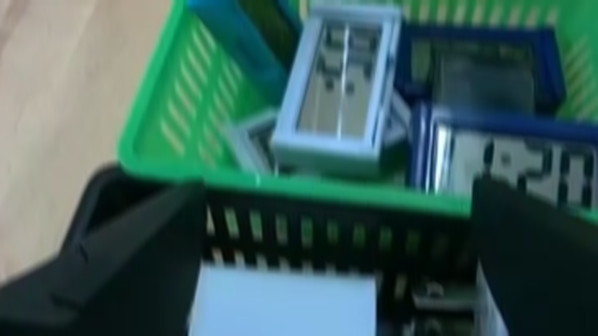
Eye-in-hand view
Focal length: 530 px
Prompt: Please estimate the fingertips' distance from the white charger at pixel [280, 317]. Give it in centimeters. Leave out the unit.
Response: 4.1

